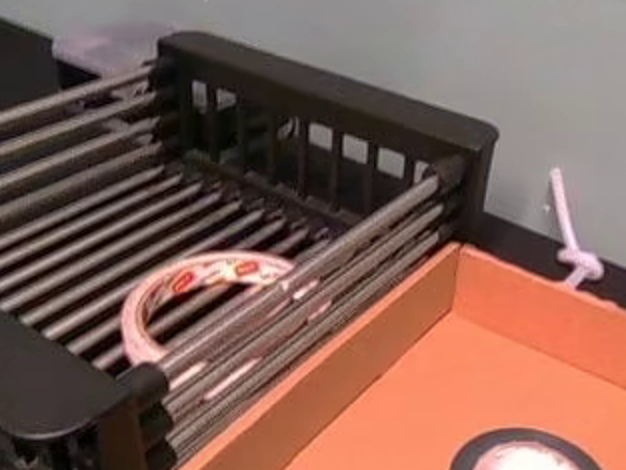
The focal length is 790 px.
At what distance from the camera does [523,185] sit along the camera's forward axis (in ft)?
1.565

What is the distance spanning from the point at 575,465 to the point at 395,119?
19.5 cm

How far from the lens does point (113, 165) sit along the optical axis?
0.471 metres

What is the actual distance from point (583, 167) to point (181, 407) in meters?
0.290

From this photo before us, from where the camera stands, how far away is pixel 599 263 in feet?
1.383

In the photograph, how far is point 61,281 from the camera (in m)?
0.399

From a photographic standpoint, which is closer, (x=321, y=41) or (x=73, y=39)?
(x=321, y=41)

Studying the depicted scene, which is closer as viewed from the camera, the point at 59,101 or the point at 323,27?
the point at 59,101

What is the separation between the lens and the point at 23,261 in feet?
1.373

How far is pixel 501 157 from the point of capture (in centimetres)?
48.1

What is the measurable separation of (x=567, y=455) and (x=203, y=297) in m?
0.190

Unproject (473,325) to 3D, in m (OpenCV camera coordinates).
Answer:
(0.081, 0.045, 0.389)

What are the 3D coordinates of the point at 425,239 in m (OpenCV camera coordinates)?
(0.054, 0.002, 0.372)

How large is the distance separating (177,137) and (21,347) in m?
0.280

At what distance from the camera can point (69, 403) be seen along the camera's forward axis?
8.58 inches

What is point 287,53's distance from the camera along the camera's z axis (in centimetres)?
57.3

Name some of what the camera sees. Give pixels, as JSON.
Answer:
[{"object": "white cord", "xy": [569, 237]}]
